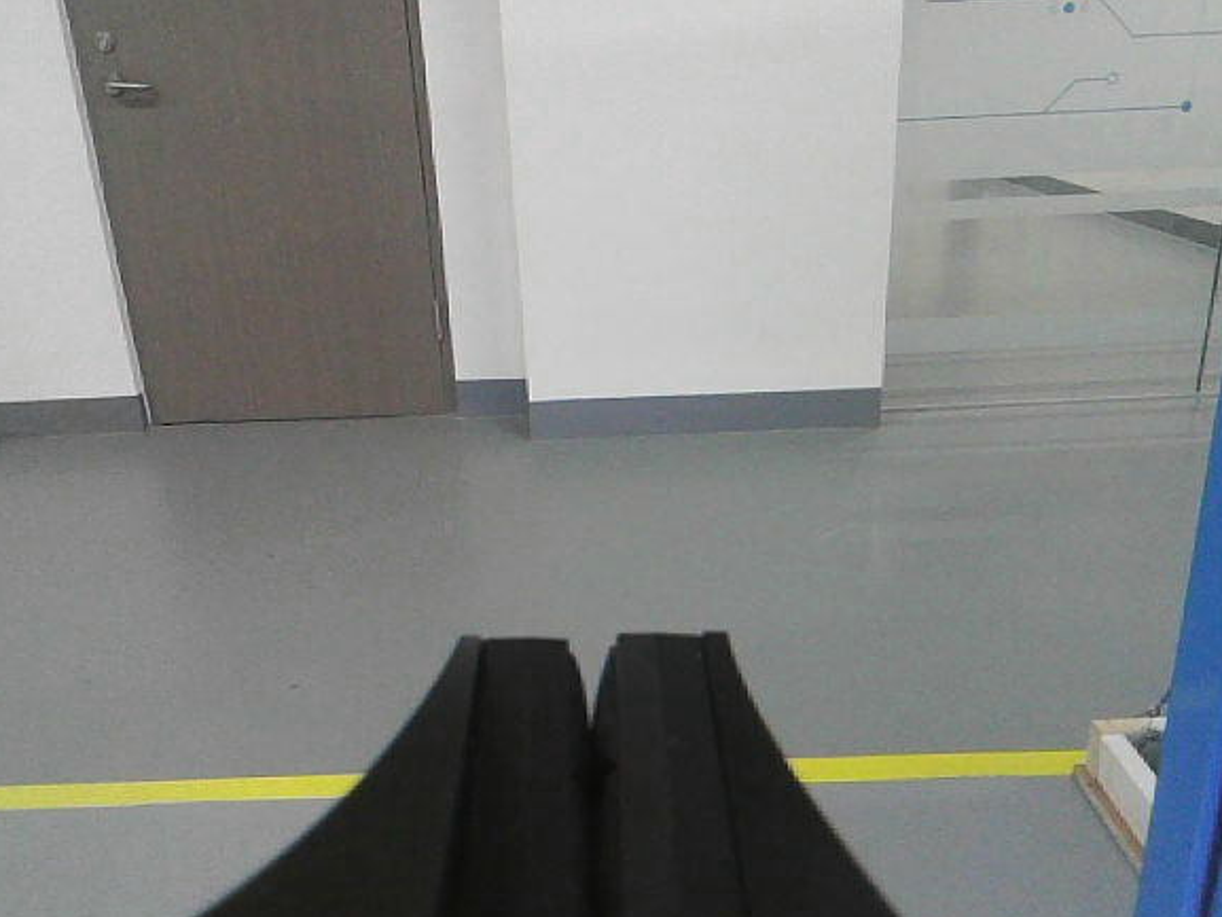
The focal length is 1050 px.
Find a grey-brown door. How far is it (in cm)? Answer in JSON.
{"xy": [257, 193], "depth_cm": 291.7}
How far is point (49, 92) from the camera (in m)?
2.83
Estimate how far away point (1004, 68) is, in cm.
266.5
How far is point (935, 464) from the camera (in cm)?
256.4
